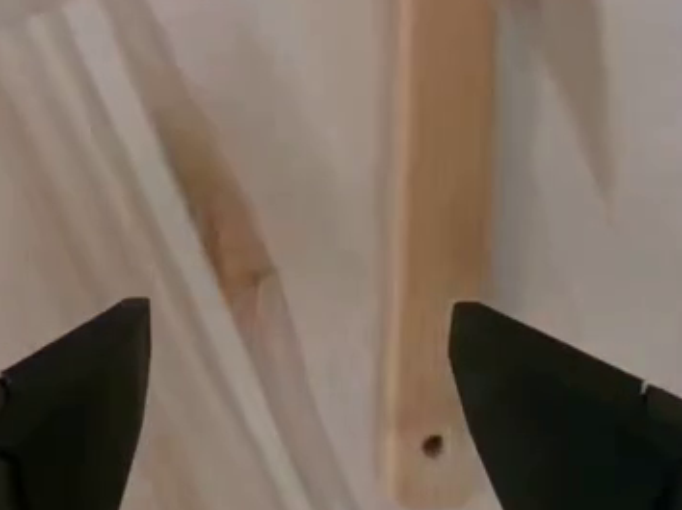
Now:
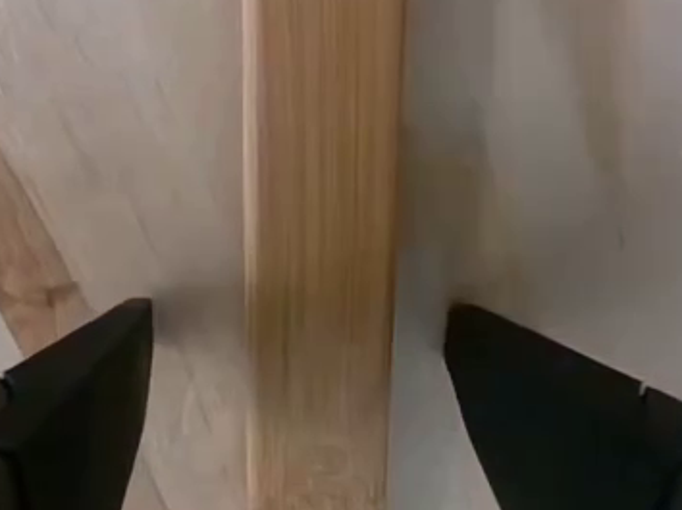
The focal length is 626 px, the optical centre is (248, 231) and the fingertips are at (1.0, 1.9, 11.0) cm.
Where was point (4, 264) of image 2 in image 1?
[226, 256]
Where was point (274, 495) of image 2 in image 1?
[408, 407]
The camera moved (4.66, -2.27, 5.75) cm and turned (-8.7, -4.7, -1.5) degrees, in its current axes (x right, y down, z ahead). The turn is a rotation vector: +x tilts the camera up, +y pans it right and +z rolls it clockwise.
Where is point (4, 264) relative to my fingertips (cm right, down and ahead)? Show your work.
Same point in image 1: (226, 256)
Lens distortion: small
Corrected for the turn = (226, 256) rotated by (8.7, 4.7, 1.5) degrees = (278, 161)
Shift in x = 278 - 4 = 274 px
Pixels from centre = 278 - 248 = 30 px
Depth = (focal length * move right - pixels from centre * move ahead) / shift = (626 * 4.66 - 30 * 5.75) / 274 = (2917.16 - 172.5) / 274 = 2744.66 / 274 = 10.0 cm
Right of the camera = (x - centre x) * depth / focal length = (4 - 248) * 10.0 / 626 = -3.9 cm
Down from the camera = (y - centre y) * depth / focal length = (264 - 231) * 10.0 / 626 = 0.5 cm
Offset = (right, down, depth) - fingertips = (-3.9, 0.5, 10.0) - (1.0, 1.9, 11.0) = (-4.9, -1.4, -1.0) cm
Would closing now pinch that exact spot? maybe
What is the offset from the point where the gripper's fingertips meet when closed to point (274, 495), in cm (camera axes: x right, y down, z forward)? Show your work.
Same point in image 1: (408, 407)
Lens distortion: small
Corrected for the turn = (408, 407) rotated by (8.7, 4.7, 1.5) degrees = (455, 316)
Shift in x = 455 - 274 = 181 px
Pixels from centre = 455 - 248 = 207 px
Depth = (focal length * move right - pixels from centre * move ahead) / shift = (626 * 4.66 - 207 * 5.75) / 181 = (2917.16 - 1190.25) / 181 = 1726.91 / 181 = 9.5 cm
Right of the camera = (x - centre x) * depth / focal length = (274 - 248) * 9.5 / 626 = 0.4 cm
Down from the camera = (y - centre y) * depth / focal length = (495 - 231) * 9.5 / 626 = 4.0 cm
Offset = (right, down, depth) - fingertips = (0.4, 4.0, 9.5) - (1.0, 1.9, 11.0) = (-0.6, 2.1, -1.5) cm
Would closing now pinch that exact spot? maybe
